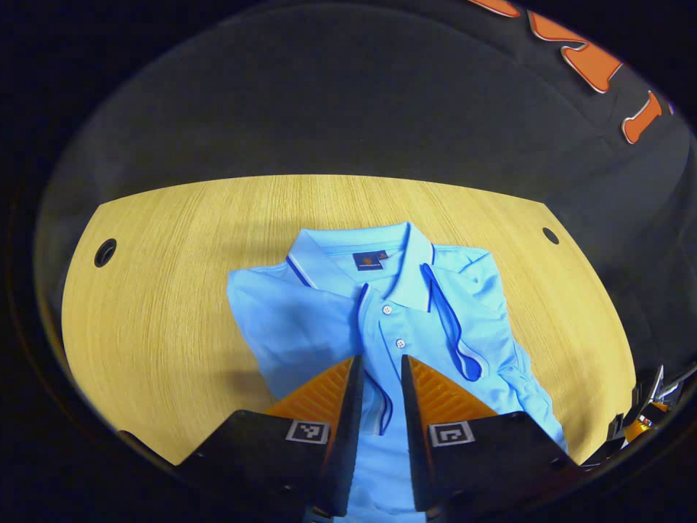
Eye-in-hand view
| depth reading for the polo shirt at (429, 319) (inches) | 8 |
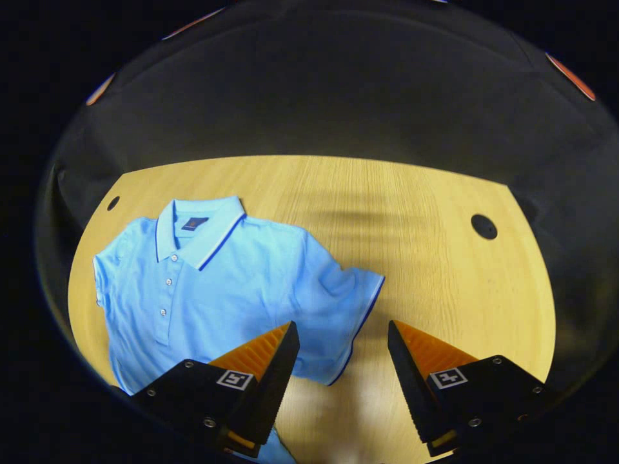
| depth reading for point (497, 246) (inches) | 8 |
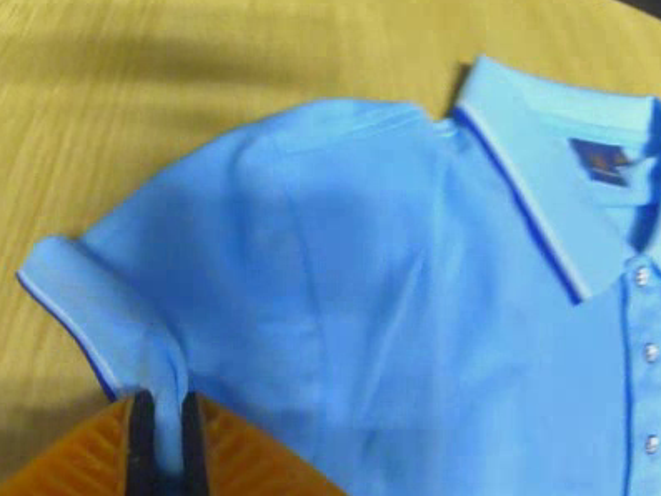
| depth reading for point (240, 433) (inches) | 5 |
